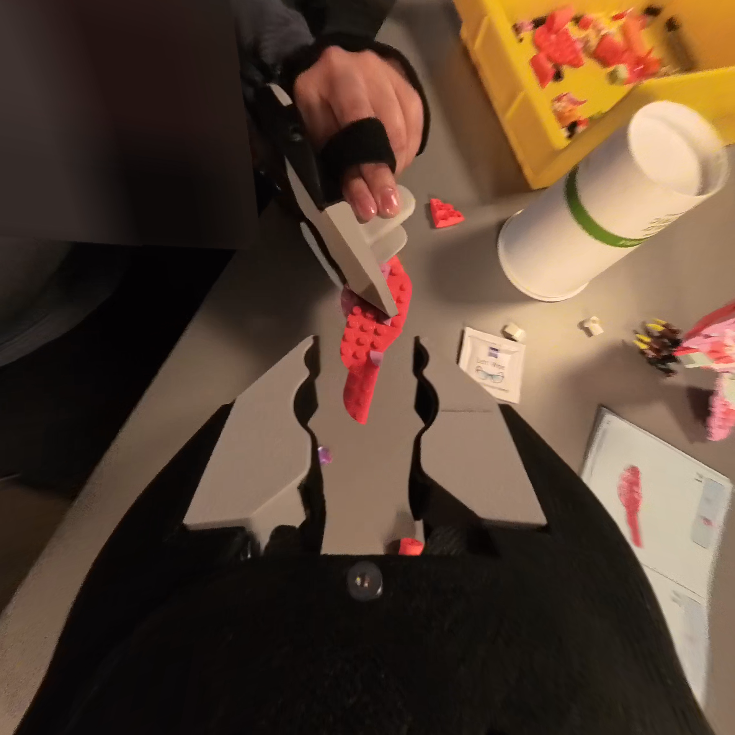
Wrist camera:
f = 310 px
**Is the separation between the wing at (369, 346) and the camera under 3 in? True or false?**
False

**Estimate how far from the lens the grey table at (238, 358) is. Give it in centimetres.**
Maybe 22.5 cm.

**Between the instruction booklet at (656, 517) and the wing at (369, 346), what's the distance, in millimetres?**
273 mm or so.

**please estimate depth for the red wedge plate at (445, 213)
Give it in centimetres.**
I'd estimate 26.5 cm.

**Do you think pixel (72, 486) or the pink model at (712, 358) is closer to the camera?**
The pink model at (712, 358) is the nearer one.

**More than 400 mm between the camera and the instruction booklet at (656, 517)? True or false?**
False

